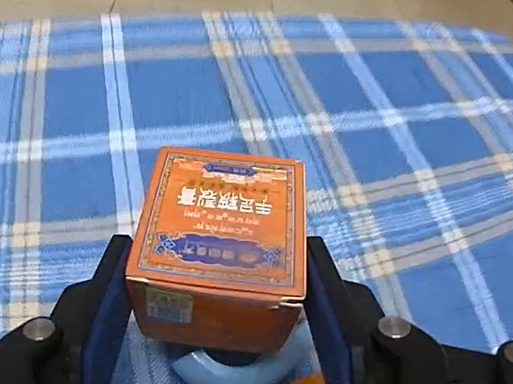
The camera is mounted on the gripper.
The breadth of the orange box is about 44 millimeters.
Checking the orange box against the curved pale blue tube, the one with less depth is the orange box.
